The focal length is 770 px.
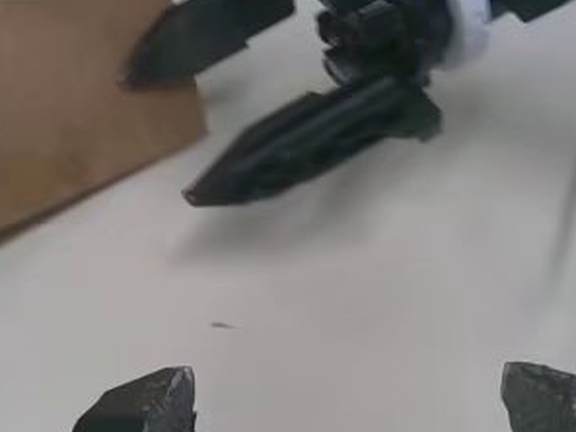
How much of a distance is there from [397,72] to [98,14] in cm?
11.6

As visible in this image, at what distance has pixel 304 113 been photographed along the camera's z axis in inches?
9.97

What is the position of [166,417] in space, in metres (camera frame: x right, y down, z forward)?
(-0.013, 0.022, 0.084)

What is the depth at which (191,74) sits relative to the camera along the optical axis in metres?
0.312

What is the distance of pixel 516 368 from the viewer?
0.333ft

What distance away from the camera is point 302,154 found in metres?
0.250

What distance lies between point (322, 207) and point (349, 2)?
3.06 inches

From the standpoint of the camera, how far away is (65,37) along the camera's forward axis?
0.952 ft

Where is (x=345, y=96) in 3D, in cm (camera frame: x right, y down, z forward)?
(1.9, -3.8, 25.6)

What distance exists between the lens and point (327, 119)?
25.2 centimetres

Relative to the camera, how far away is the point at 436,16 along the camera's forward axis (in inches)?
10.12

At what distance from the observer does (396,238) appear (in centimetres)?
29.8

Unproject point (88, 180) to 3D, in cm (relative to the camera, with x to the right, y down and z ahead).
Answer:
(-7.3, -1.3, 29.1)

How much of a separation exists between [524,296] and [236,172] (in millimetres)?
116

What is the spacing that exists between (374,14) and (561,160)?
13.7 centimetres

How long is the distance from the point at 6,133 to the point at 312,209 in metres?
0.113

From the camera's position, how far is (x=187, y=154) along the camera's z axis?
0.319m

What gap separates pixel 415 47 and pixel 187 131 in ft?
0.342
